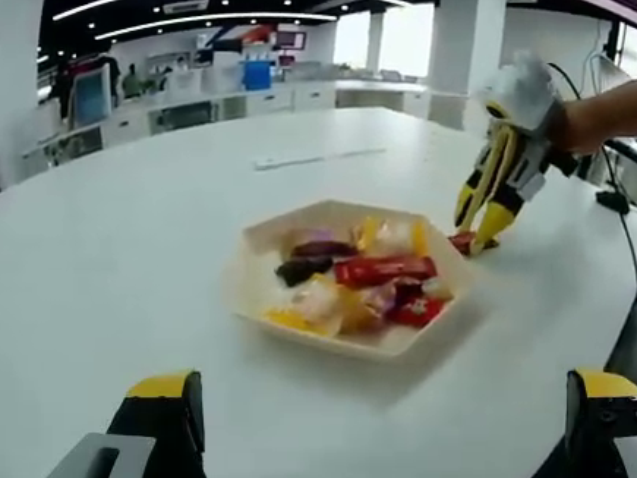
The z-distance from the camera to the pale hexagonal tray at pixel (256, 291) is 27.0 centimeters.
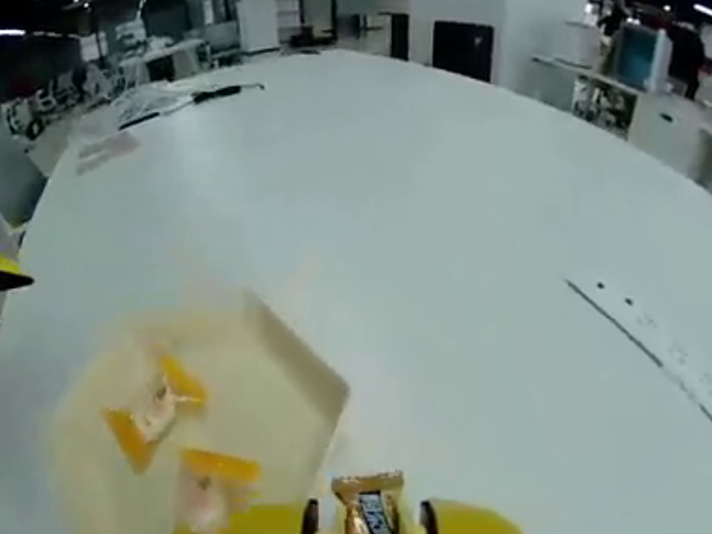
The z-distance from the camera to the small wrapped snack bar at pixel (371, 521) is 11.4 centimeters.
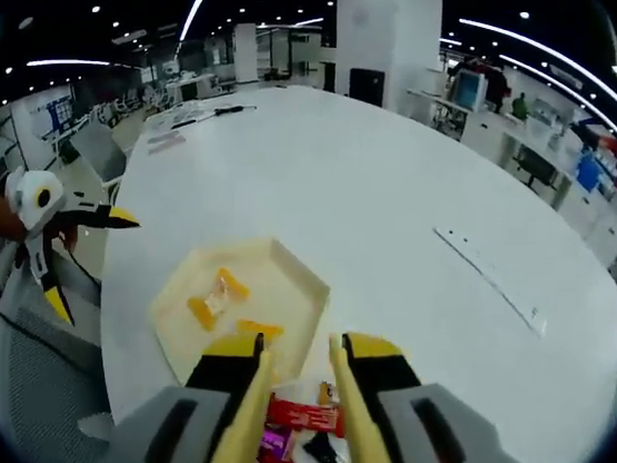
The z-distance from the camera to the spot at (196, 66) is 443.0 centimeters.
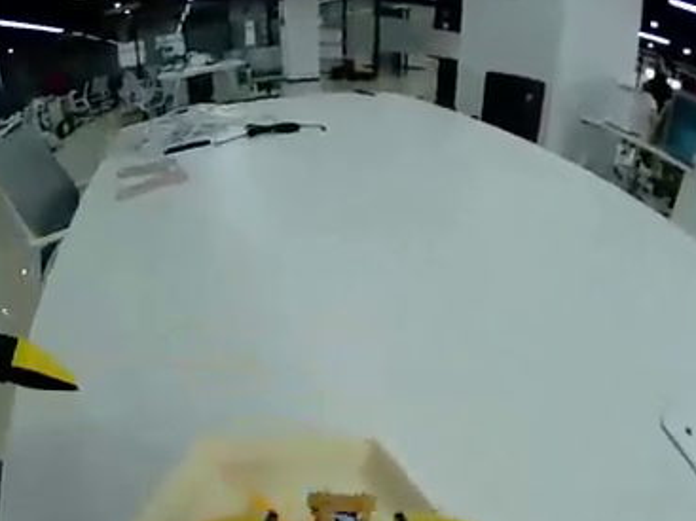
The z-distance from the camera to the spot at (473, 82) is 287.3 centimeters.
